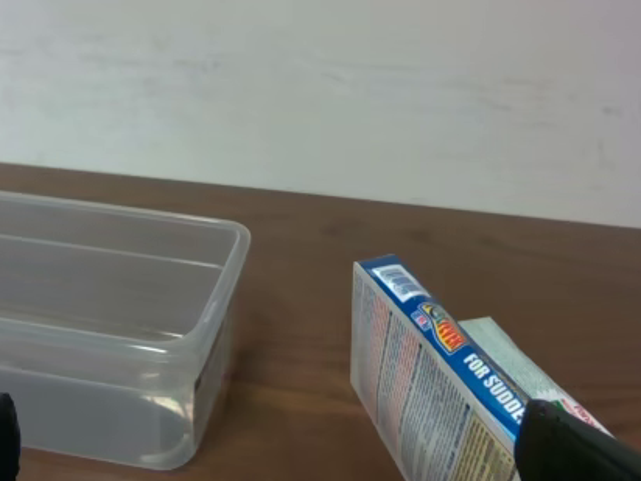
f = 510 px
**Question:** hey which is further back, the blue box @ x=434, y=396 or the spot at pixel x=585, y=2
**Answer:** The spot at pixel x=585, y=2

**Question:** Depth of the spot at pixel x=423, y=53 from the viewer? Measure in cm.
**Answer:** 54.0 cm

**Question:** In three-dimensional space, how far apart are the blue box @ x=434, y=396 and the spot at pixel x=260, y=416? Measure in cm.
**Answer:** 12.3 cm

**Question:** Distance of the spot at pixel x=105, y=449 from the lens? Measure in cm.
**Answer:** 26.3 cm

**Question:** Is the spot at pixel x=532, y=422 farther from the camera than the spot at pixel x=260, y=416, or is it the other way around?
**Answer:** The spot at pixel x=260, y=416

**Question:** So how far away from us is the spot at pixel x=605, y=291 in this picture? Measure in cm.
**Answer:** 49.2 cm

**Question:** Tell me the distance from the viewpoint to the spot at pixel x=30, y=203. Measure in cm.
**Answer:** 32.1 cm

